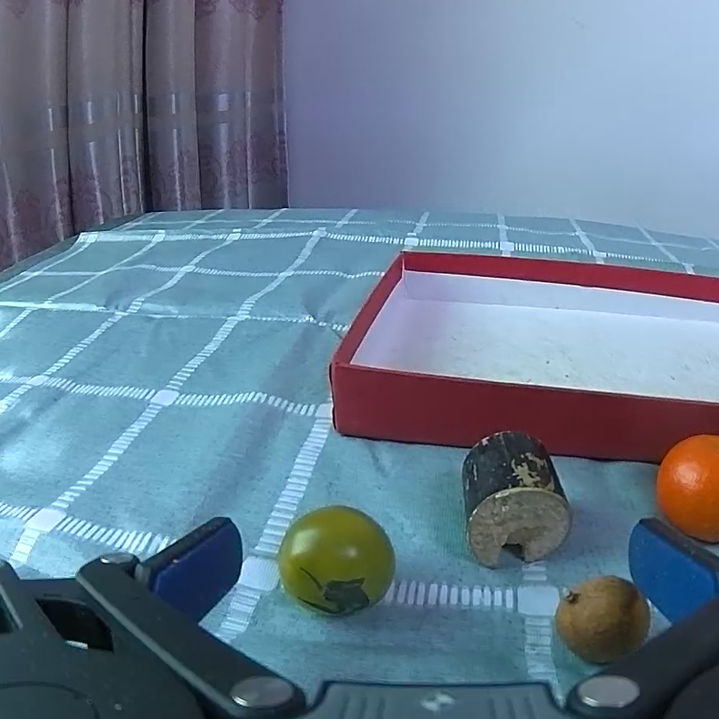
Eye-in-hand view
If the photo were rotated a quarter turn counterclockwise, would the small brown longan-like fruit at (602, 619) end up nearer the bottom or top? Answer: top
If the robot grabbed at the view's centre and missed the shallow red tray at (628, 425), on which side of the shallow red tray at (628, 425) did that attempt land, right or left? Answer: left
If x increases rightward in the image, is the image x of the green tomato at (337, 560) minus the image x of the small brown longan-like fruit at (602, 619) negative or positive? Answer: negative
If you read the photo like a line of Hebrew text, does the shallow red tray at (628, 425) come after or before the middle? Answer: before
